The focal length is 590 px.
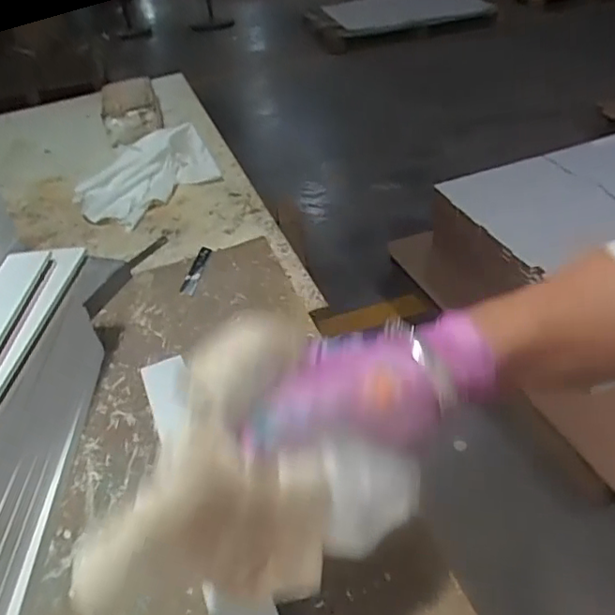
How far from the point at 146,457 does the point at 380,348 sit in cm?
30.0

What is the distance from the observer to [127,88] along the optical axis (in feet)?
4.057

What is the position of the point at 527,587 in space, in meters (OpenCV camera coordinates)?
(0.470, 0.598, 1.258)

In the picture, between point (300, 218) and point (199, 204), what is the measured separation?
1.645 m

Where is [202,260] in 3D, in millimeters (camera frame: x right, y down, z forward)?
(-137, -62, 772)

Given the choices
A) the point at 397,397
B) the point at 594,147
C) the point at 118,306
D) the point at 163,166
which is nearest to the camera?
the point at 397,397

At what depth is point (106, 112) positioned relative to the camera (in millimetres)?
1187

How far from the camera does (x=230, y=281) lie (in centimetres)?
72.3

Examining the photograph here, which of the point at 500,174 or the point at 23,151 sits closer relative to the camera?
the point at 23,151

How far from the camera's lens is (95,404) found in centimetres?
58.0

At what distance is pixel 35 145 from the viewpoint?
1.223 meters

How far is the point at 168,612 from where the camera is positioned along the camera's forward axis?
1.321 feet

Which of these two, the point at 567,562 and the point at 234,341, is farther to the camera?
the point at 567,562

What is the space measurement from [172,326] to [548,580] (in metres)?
1.075

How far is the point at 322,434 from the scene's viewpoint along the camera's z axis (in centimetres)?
28.9

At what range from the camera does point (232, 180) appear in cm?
99.6

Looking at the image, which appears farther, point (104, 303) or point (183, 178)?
point (183, 178)

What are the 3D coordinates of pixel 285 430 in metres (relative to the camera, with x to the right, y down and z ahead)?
(-0.011, 0.059, 0.284)

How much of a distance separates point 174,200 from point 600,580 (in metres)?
1.212

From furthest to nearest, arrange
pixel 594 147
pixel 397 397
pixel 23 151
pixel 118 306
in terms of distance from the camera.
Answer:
pixel 594 147, pixel 23 151, pixel 118 306, pixel 397 397

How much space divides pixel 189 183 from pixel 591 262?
784 millimetres

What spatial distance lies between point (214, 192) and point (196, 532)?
769 mm

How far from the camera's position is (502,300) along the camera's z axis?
13.24 inches
